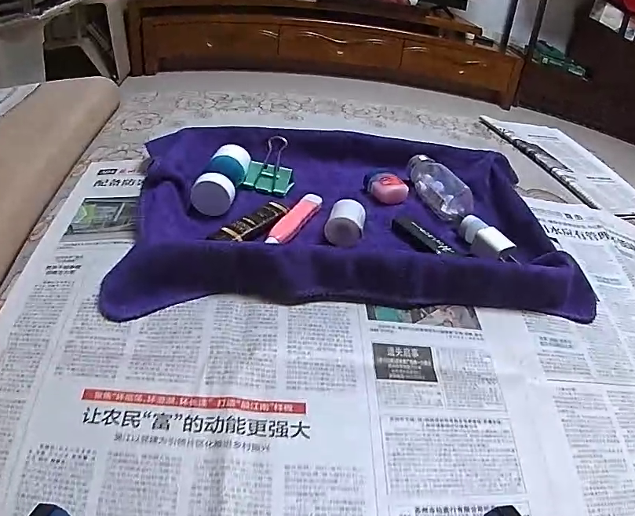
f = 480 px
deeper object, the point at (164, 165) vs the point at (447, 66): point at (447, 66)
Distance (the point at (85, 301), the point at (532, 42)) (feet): 8.4
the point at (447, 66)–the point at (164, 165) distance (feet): 7.0
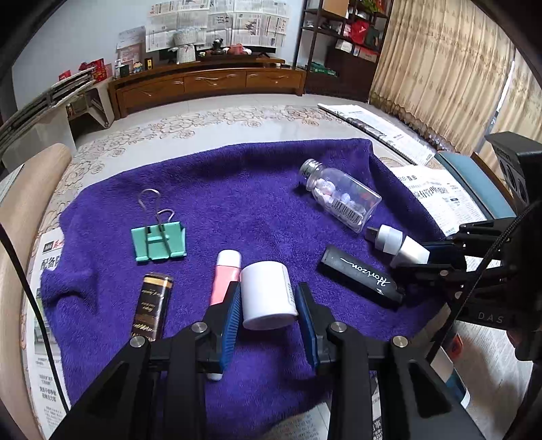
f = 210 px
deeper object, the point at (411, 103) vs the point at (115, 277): point at (411, 103)
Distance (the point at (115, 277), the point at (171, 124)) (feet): 0.9
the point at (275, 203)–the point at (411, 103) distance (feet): 8.6
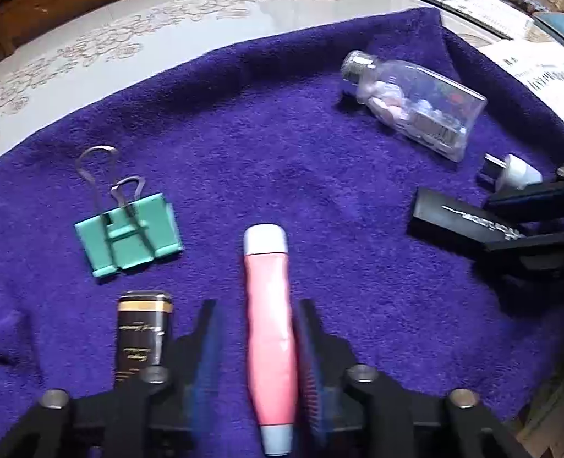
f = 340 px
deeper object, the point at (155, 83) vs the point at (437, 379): point at (155, 83)
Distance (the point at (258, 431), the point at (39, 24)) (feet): 6.5
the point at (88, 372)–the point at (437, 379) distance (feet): 0.5
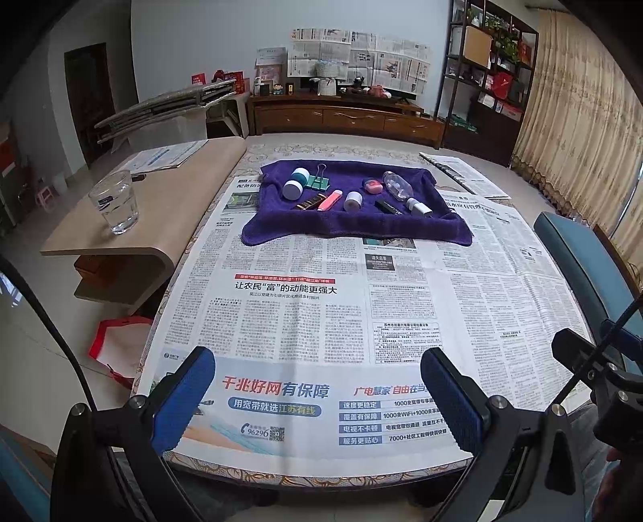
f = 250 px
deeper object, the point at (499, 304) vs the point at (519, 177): point at (519, 177)
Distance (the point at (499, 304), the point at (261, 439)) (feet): 1.2
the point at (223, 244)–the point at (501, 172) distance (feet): 9.3
